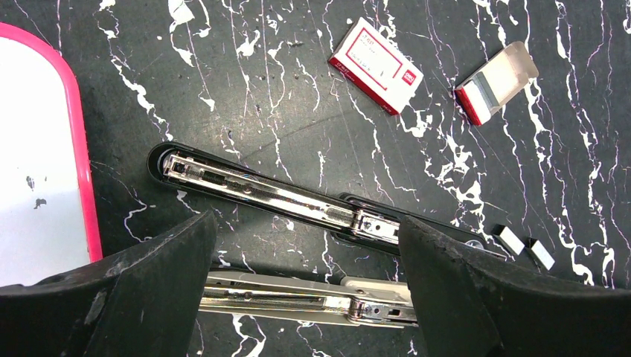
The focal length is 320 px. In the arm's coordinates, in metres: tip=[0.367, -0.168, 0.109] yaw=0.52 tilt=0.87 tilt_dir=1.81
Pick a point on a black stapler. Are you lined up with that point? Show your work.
Black stapler: at (282, 195)
Where the gripper would land, going straight down: (274, 203)
Offset right in the picture ≈ 0.005 m
Offset up in the picture ≈ 0.005 m
Picture right, in the arm's axes = (cos(yaw), sin(yaw)) = (cos(0.52), sin(0.52)) = (0.868, 0.497)
Picture up, in the arm's axes = (-sin(yaw), cos(yaw)) = (-0.497, 0.868)
Move = offset right * picture right + offset up * picture up = 0.005 * (0.868, 0.497) + 0.005 * (-0.497, 0.868) = (0.002, 0.007) m
Target = tip + move = (0.367, -0.168) + (0.002, 0.007) = (0.369, -0.161) m
Length of the move = sqrt(0.002^2 + 0.007^2) = 0.007 m
Lined up (within 0.02 m)? 0.007 < 0.02, so yes
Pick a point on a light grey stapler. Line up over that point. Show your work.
Light grey stapler: at (298, 297)
Where the gripper would land, going straight down: (274, 203)
Offset right in the picture ≈ 0.018 m
Offset up in the picture ≈ -0.069 m
Picture right, in the arm's axes = (cos(yaw), sin(yaw)) = (cos(0.52), sin(0.52)) = (0.868, 0.497)
Picture up, in the arm's axes = (-sin(yaw), cos(yaw)) = (-0.497, 0.868)
Move = offset right * picture right + offset up * picture up = 0.018 * (0.868, 0.497) + (-0.069) * (-0.497, 0.868) = (0.050, -0.051) m
Target = tip + move = (0.367, -0.168) + (0.050, -0.051) = (0.417, -0.219) m
Length of the move = sqrt(0.050^2 + (-0.051)^2) = 0.071 m
Lined up to begin with (within 0.02 m)? 0.071 >= 0.02, so no
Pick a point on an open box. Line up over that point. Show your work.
Open box: at (495, 81)
Where the gripper would land, going straight down: (274, 203)
Offset right in the picture ≈ 0.199 m
Offset up in the picture ≈ 0.099 m
Picture right, in the arm's axes = (cos(yaw), sin(yaw)) = (cos(0.52), sin(0.52)) = (0.868, 0.497)
Picture up, in the arm's axes = (-sin(yaw), cos(yaw)) = (-0.497, 0.868)
Move = offset right * picture right + offset up * picture up = 0.199 * (0.868, 0.497) + 0.099 * (-0.497, 0.868) = (0.124, 0.185) m
Target = tip + move = (0.367, -0.168) + (0.124, 0.185) = (0.491, 0.017) m
Length of the move = sqrt(0.124^2 + 0.185^2) = 0.223 m
Lined up to begin with (within 0.02 m)? 0.223 >= 0.02, so no
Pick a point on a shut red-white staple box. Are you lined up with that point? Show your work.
Shut red-white staple box: at (376, 65)
Where the gripper would land, going straight down: (274, 203)
Offset right in the picture ≈ 0.080 m
Offset up in the picture ≈ 0.100 m
Picture right, in the arm's axes = (cos(yaw), sin(yaw)) = (cos(0.52), sin(0.52)) = (0.868, 0.497)
Picture up, in the arm's axes = (-sin(yaw), cos(yaw)) = (-0.497, 0.868)
Move = offset right * picture right + offset up * picture up = 0.080 * (0.868, 0.497) + 0.100 * (-0.497, 0.868) = (0.020, 0.127) m
Target = tip + move = (0.367, -0.168) + (0.020, 0.127) = (0.387, -0.041) m
Length of the move = sqrt(0.020^2 + 0.127^2) = 0.129 m
Lined up (within 0.02 m)? 0.129 >= 0.02, so no
